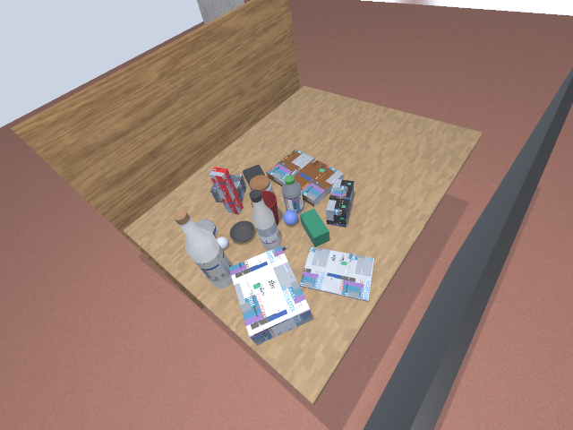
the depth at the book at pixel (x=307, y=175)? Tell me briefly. 102.8 cm.
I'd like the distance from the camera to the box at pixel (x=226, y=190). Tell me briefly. Depth: 90.3 cm.
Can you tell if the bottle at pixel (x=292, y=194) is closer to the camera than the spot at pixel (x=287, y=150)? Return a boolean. true
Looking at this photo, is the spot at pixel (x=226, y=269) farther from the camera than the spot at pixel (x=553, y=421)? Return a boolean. false
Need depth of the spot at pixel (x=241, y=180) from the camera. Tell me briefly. The spot at pixel (x=241, y=180) sits about 102.0 cm away.
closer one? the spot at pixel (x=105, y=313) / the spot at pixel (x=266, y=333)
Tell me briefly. the spot at pixel (x=266, y=333)
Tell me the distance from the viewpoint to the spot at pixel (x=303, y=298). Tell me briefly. Roughly 69.5 cm from the viewpoint.
